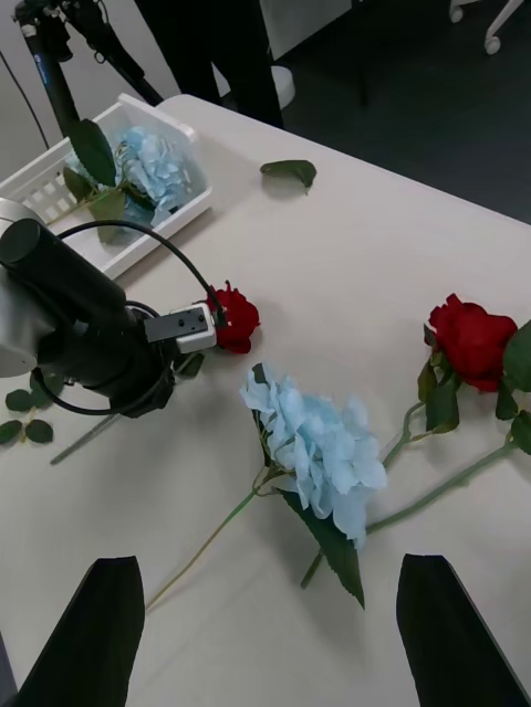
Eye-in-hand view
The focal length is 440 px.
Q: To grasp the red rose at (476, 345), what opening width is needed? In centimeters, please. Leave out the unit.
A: 6.6
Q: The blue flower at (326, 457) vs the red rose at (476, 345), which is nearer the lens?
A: blue flower
